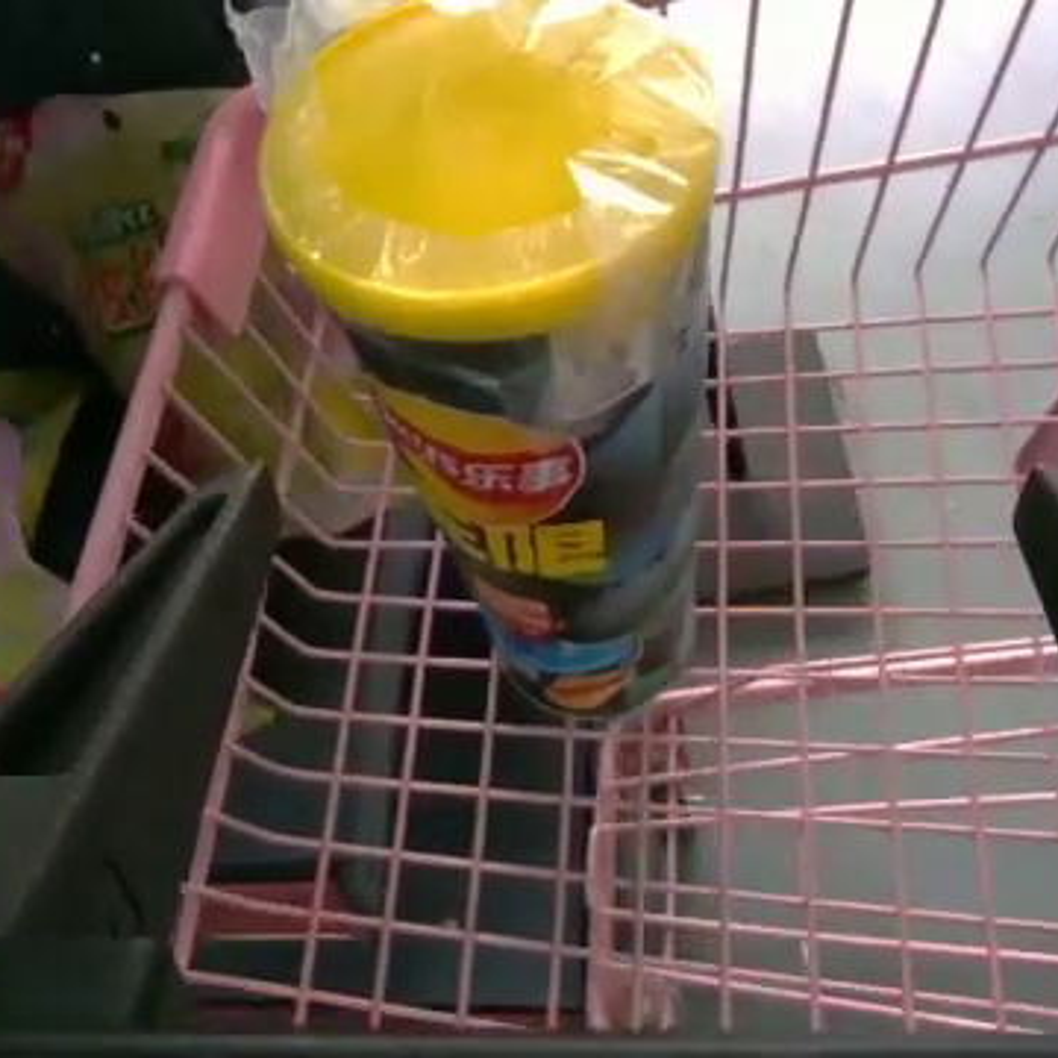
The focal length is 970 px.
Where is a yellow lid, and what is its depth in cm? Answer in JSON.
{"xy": [492, 133], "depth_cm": 13.9}
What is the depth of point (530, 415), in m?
0.153
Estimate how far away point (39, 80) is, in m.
0.370
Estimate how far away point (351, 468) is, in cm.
44.1
